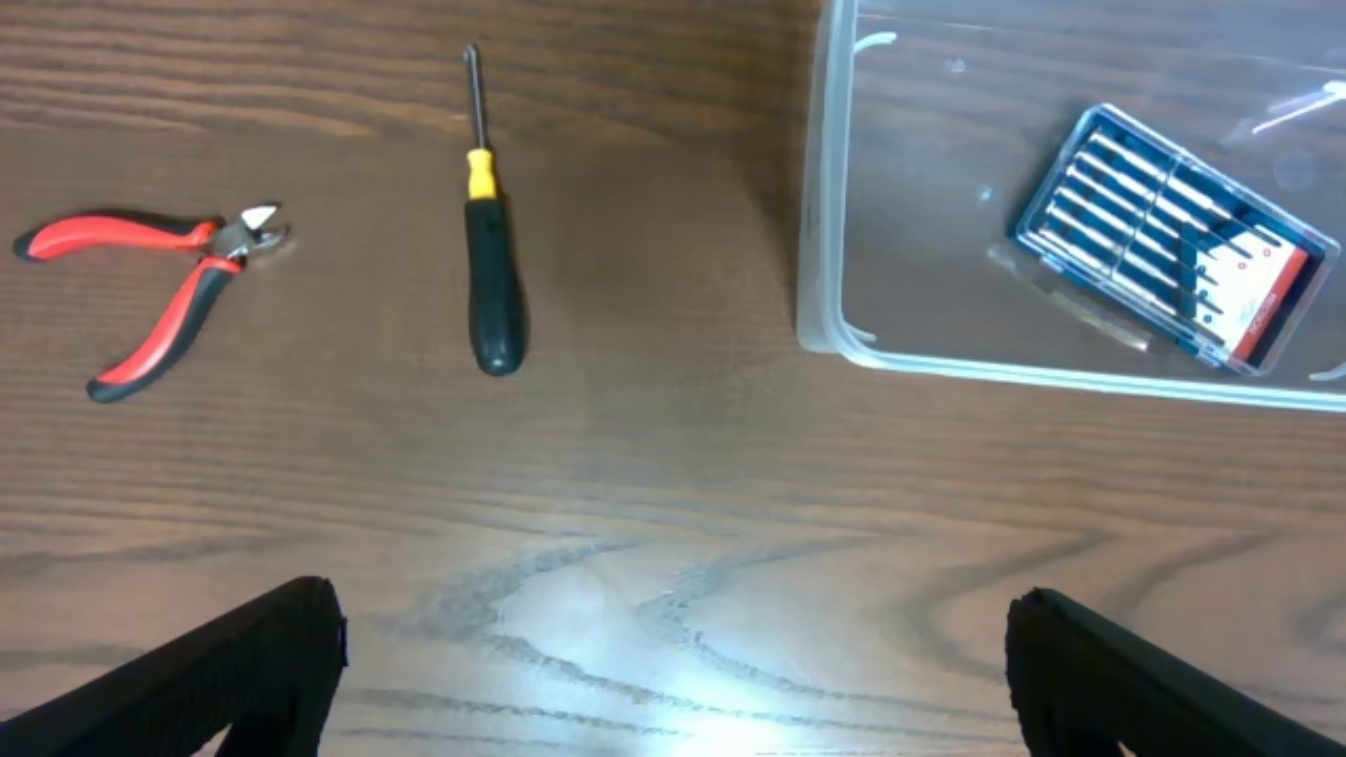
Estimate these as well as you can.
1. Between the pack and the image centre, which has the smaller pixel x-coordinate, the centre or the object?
the centre
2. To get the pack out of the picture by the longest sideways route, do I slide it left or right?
left
